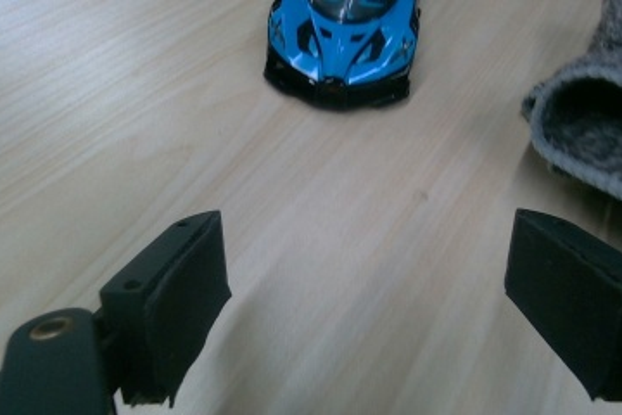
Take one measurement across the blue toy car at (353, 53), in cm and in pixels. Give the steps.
True span ≈ 6.5 cm
Edges: (268, 53), (413, 53)
Span in pixels = 413 − 268 = 145 px
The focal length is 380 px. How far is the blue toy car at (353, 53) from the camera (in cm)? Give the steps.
Depth = focal length × true span / span in pixels = 380 × 6.5 / 145 = 17.0 cm
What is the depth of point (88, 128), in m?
0.155
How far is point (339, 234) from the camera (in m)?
0.137
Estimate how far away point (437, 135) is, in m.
0.165
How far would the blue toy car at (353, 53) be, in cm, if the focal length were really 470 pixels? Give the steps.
Depth = focal length × true span / span in pixels = 470 × 6.5 / 145 = 21.1 cm
